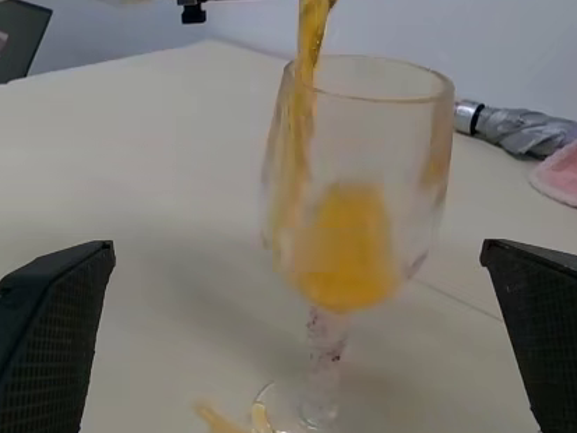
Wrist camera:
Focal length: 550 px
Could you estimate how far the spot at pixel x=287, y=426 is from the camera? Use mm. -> approximately 273 millimetres
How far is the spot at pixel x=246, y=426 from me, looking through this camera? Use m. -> approximately 0.272 metres
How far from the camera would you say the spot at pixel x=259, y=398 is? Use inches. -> approximately 11.3 inches
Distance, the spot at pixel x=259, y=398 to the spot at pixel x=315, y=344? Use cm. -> approximately 5.5 centimetres
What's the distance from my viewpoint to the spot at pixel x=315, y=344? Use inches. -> approximately 10.1 inches
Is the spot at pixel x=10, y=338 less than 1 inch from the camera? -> no
